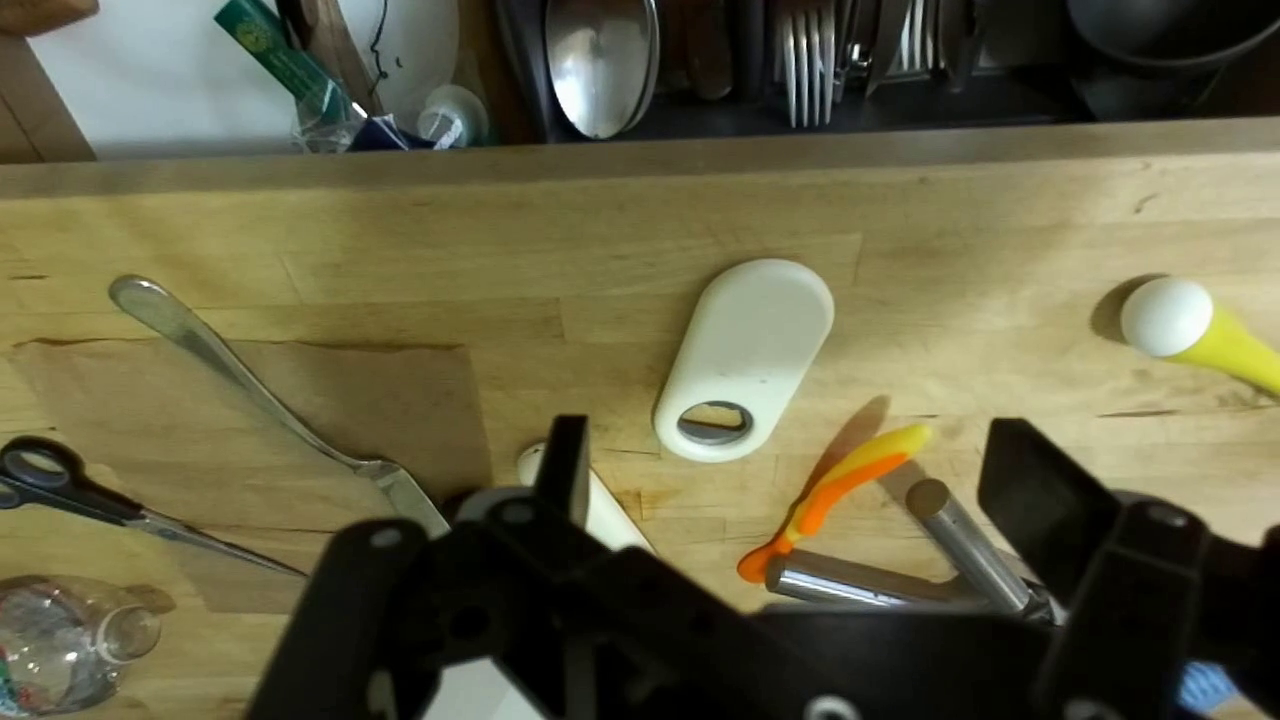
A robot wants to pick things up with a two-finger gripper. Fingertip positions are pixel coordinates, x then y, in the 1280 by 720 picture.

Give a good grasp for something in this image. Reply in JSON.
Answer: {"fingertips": [[816, 412], [943, 433]]}

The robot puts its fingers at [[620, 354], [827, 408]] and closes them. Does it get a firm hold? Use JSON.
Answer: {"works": true}

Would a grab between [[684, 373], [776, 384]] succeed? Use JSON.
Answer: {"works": false, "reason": "too_narrow"}

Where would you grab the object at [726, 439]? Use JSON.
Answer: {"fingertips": [[632, 346], [834, 387]]}

